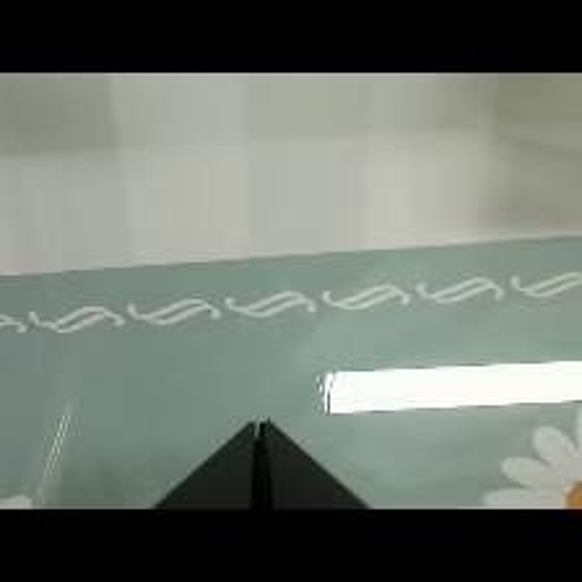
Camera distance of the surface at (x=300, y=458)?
16.2 centimetres
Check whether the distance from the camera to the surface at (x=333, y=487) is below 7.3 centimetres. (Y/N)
N
